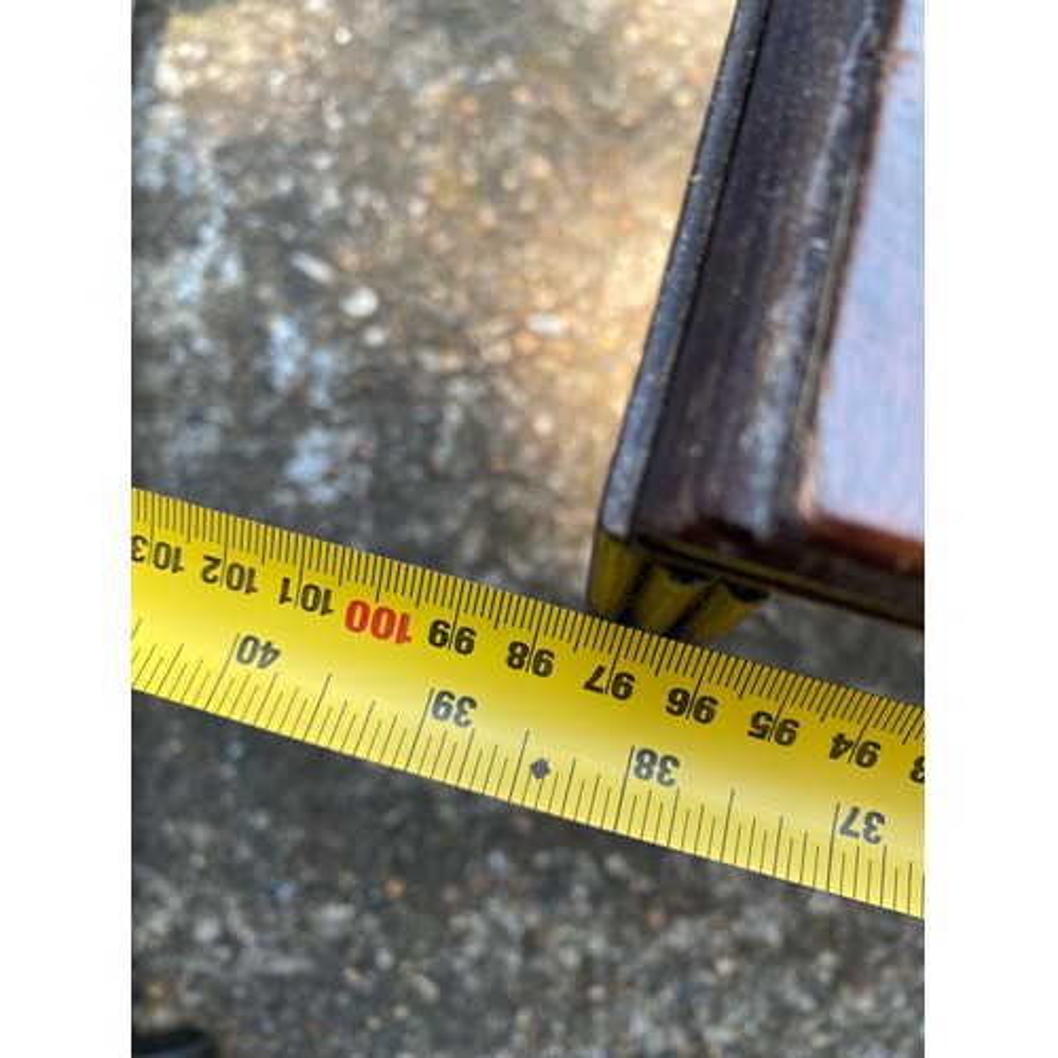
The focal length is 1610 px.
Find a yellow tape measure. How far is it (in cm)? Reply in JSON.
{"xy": [532, 705], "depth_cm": 19.6}
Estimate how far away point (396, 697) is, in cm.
19.7
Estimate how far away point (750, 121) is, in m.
0.154
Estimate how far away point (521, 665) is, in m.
0.196
